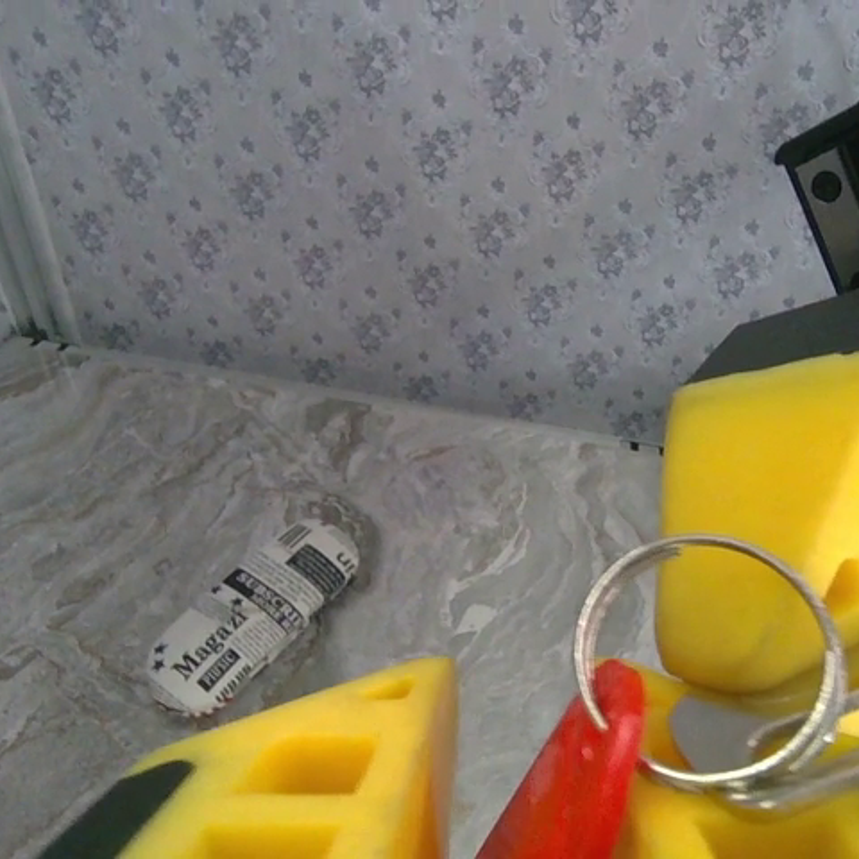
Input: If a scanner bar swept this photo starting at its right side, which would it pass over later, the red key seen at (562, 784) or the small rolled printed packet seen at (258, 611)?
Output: The small rolled printed packet.
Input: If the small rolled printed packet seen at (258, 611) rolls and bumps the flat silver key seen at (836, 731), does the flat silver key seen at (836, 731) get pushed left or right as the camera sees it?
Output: Right.
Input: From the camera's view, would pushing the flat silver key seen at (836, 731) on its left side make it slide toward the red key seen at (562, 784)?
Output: No.
